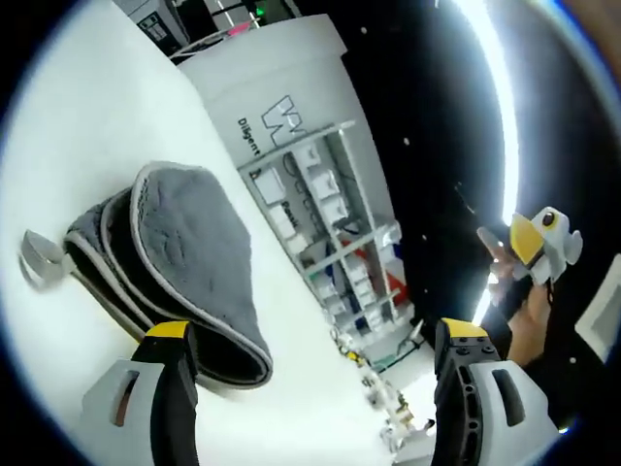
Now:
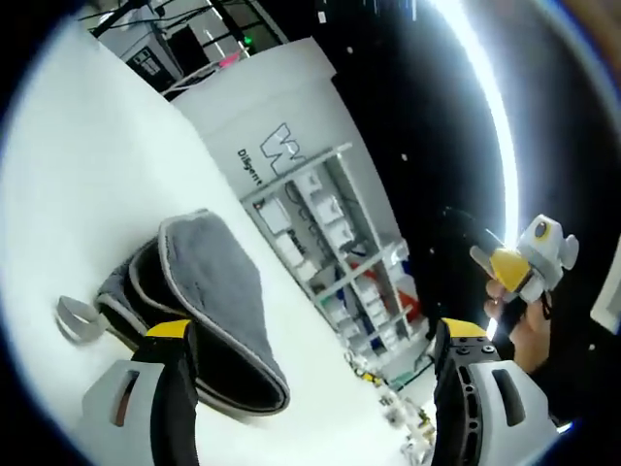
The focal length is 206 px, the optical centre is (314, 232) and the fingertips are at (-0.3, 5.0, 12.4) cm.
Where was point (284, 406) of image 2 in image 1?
[266, 379]
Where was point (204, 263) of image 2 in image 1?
[189, 215]
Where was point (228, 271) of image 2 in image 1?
[216, 226]
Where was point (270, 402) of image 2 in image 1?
[251, 375]
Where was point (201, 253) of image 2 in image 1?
[188, 204]
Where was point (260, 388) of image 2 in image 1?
[240, 361]
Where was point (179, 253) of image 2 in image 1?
[163, 199]
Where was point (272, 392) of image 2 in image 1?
[253, 365]
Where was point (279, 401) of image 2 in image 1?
[261, 374]
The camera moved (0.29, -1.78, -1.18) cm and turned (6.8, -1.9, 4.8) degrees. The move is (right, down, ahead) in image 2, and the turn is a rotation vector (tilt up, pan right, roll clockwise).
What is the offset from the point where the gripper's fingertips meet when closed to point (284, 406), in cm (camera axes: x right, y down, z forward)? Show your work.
Same point in image 1: (266, 379)
Lens distortion: too large to triangulate
Estimated depth: about 13.4 cm
Right of the camera: about -2.6 cm
Down from the camera: about 15.5 cm
Offset = (right, down, depth) - fingertips = (-2.6, 15.5, 13.4) - (-0.3, 5.0, 12.4) = (-2.3, 10.5, 1.0) cm
If I closed now, would that point be between the fingertips? no
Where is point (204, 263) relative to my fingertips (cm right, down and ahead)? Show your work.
Same point in image 1: (189, 215)
Lens distortion: too large to triangulate
Estimated depth: about 19.5 cm
Right of the camera: about -11.7 cm
Down from the camera: about 3.3 cm
Offset = (right, down, depth) - fingertips = (-11.7, 3.3, 19.5) - (-0.3, 5.0, 12.4) = (-11.4, -1.7, 7.1) cm
If I closed now, would that point be between the fingertips? no
